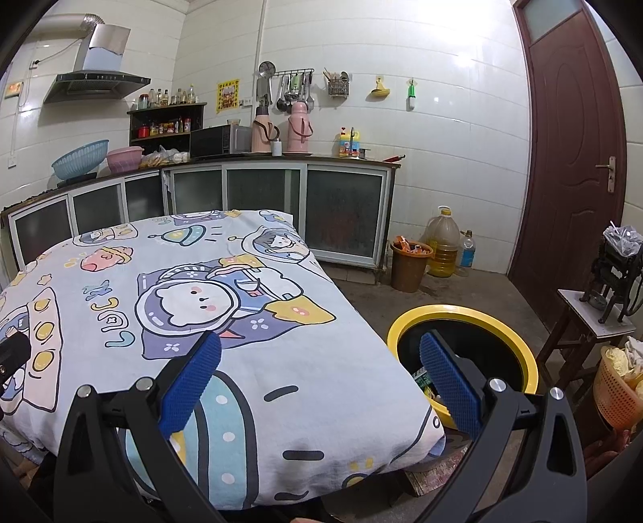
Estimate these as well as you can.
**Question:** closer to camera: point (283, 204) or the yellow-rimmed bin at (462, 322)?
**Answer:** yellow-rimmed bin at (462, 322)

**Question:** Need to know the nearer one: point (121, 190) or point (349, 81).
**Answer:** point (121, 190)

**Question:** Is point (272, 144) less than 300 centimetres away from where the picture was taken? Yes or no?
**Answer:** yes

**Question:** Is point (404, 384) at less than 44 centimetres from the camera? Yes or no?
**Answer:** yes

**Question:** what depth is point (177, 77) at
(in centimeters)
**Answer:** 179

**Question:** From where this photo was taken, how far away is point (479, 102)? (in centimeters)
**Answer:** 131

